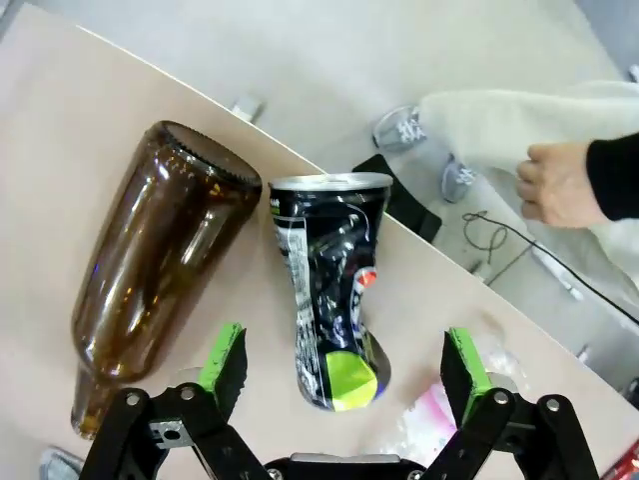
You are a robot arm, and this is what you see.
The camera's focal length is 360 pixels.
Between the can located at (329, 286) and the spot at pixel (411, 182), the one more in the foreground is the can located at (329, 286).
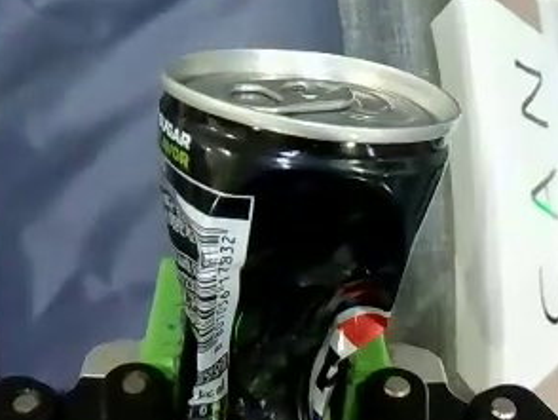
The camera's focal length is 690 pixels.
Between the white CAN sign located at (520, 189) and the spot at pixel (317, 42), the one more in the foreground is the white CAN sign located at (520, 189).
